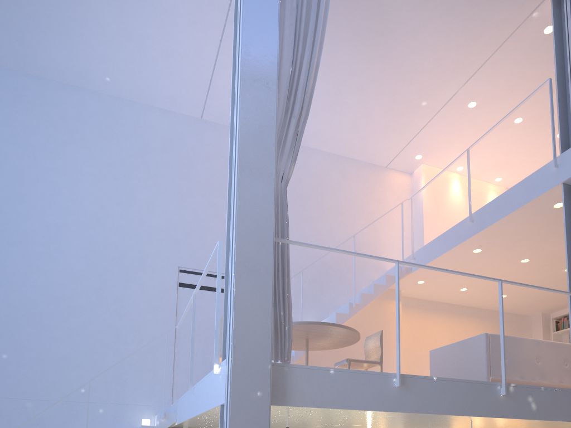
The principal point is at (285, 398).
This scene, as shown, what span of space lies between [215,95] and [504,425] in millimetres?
3141

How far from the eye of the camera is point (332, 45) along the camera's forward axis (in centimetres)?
303

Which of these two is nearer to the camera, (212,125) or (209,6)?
(209,6)

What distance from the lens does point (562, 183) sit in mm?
2524

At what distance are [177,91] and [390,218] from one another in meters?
2.06

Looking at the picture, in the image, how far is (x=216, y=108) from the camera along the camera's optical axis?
142 inches

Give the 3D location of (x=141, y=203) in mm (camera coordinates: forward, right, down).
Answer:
(3474, -1091, -1479)

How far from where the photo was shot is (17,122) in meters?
3.24

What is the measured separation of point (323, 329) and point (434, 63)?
2.21m

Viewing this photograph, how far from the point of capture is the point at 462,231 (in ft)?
10.7

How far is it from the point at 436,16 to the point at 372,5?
41 centimetres

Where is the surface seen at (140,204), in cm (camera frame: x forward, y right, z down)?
(347, -109, -146)

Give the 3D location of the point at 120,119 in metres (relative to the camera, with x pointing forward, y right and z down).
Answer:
(3.49, -1.25, -2.12)

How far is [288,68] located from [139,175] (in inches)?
75.4

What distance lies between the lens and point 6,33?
298cm

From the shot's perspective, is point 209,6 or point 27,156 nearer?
point 209,6

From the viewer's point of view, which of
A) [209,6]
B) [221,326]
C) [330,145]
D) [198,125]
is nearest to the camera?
[221,326]

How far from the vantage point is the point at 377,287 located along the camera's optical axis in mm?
3682

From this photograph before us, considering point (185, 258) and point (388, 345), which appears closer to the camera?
point (185, 258)

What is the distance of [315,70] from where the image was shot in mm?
2069

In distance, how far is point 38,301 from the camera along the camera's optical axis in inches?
124

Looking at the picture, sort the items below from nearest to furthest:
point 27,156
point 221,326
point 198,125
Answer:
point 221,326
point 27,156
point 198,125

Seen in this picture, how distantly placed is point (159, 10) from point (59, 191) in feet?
4.32
